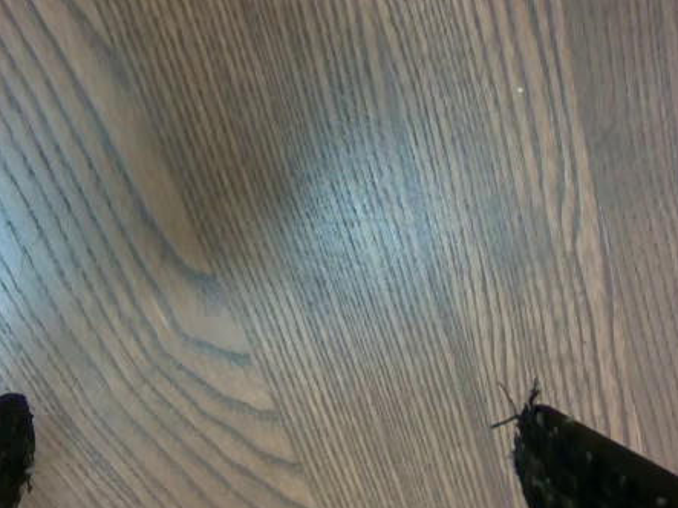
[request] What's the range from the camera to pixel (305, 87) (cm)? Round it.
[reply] ~18 centimetres.
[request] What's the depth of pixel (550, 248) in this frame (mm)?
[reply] ~228 millimetres.
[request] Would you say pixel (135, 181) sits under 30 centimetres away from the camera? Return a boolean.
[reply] True
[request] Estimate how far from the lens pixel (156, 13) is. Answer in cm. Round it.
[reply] ~16 centimetres.
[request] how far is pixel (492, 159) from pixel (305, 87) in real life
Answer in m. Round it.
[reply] ~0.08 metres.
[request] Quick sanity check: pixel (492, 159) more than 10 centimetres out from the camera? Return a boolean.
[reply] True
